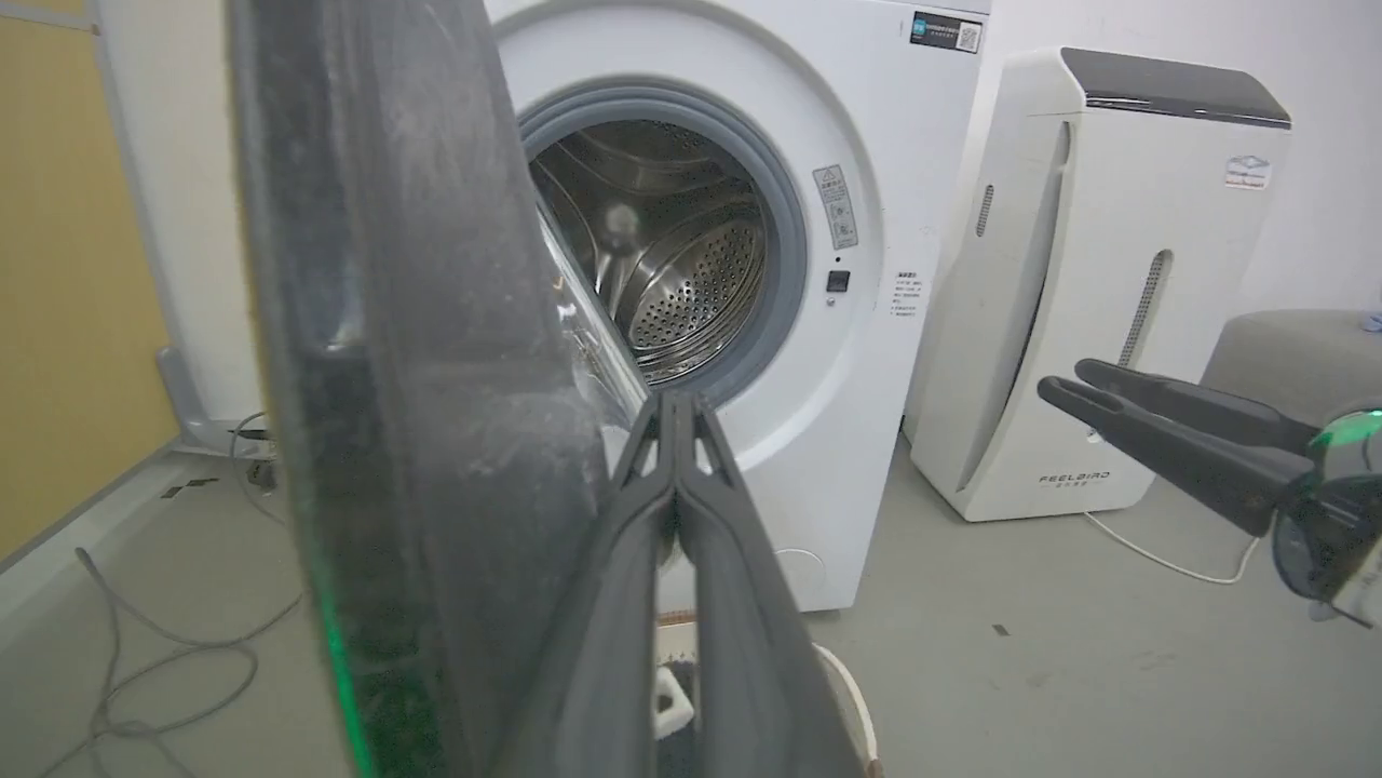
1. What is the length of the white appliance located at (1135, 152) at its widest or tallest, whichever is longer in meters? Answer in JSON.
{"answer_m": 0.736}
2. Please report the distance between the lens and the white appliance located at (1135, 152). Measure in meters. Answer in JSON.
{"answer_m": 0.658}
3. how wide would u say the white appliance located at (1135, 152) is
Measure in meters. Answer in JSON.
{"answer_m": 0.411}
